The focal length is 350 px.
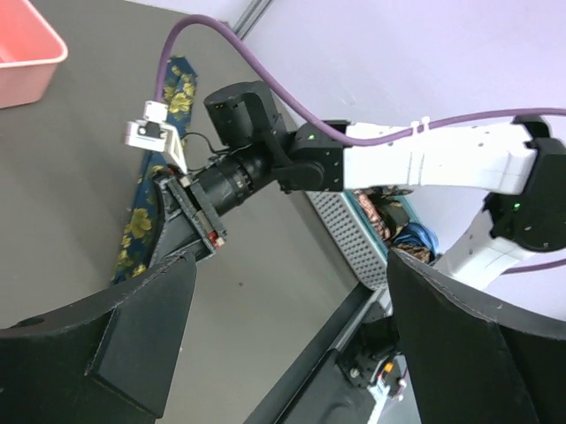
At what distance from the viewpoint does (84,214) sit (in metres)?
0.404

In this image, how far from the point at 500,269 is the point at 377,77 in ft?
1.785

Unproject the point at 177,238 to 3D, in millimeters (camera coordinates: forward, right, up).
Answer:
(370, -118, -28)

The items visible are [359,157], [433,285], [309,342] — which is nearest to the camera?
[433,285]

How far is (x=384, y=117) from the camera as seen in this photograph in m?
0.814

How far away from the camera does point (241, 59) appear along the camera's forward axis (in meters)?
0.843

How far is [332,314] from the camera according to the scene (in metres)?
0.612

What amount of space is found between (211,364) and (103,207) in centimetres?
23.5

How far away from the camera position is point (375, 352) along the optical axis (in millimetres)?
582

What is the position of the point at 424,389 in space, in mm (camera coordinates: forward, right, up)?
(106, 43, -55)

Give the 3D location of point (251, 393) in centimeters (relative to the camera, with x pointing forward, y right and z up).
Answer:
(43.9, -4.6, -23.2)

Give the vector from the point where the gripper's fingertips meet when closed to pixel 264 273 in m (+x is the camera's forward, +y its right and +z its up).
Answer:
(0.402, -0.037, -0.078)

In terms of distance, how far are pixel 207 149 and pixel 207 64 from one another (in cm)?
24.8

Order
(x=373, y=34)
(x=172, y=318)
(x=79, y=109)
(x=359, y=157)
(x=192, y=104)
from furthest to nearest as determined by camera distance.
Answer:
(x=373, y=34) > (x=192, y=104) > (x=79, y=109) > (x=359, y=157) > (x=172, y=318)

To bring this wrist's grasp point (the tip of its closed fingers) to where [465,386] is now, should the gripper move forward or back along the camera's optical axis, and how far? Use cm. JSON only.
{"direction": "back", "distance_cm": 6.8}

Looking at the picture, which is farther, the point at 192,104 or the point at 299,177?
the point at 192,104

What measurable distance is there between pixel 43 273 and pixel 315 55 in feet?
2.467

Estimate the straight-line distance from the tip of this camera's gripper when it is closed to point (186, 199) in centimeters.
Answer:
23.5

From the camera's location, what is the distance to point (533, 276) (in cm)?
77.7

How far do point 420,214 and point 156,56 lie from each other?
662 millimetres

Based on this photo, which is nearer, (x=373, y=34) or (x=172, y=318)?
(x=172, y=318)

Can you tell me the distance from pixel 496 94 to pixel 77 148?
747mm

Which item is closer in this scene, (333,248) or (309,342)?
(309,342)

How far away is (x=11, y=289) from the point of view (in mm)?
326

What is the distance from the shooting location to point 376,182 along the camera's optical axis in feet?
1.219

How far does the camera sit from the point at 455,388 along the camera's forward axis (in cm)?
8.6

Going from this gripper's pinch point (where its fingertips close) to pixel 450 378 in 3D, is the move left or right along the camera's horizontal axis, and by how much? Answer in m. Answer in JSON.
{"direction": "right", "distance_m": 0.042}
